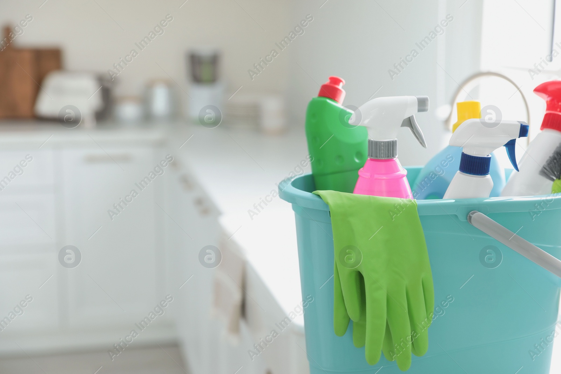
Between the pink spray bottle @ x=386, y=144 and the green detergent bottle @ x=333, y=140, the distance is 11 centimetres.
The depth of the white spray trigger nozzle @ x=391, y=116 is 102 centimetres.
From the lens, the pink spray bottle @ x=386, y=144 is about 102 centimetres away.
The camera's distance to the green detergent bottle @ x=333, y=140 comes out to 110 centimetres.
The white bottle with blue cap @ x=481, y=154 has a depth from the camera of 100 centimetres.
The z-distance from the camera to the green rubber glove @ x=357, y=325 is 101 centimetres.
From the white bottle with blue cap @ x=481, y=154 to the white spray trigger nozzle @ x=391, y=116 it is 12 centimetres.
